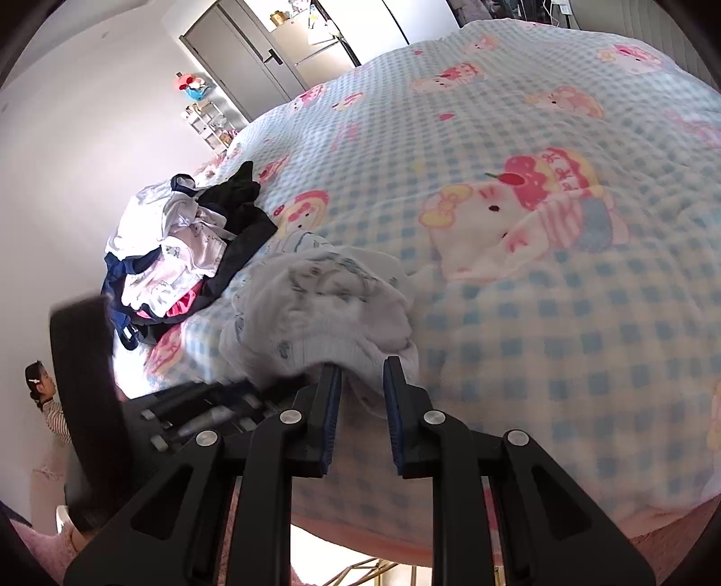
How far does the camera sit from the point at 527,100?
13.76 inches

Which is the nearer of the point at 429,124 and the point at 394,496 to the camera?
the point at 394,496

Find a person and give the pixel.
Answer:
(43, 392)

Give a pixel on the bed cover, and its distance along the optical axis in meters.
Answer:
(563,324), 0.151 meters

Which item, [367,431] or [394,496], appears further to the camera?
[367,431]

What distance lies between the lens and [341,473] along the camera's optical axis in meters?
0.184

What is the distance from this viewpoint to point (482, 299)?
202mm

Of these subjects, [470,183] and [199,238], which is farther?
[199,238]

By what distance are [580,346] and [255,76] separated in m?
3.199

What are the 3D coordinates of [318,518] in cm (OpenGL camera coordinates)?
(-3.5, -19.6, -18.4)

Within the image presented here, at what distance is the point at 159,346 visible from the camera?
0.391 metres

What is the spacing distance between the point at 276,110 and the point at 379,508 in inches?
58.60

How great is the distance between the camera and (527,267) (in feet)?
0.648

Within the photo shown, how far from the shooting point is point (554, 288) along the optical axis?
0.171 meters

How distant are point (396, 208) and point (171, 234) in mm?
374

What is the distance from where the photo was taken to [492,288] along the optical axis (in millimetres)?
205

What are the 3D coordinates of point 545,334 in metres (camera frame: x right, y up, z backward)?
(0.126, -0.026, -0.156)

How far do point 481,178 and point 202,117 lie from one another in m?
2.828

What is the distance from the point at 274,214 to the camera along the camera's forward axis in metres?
0.488
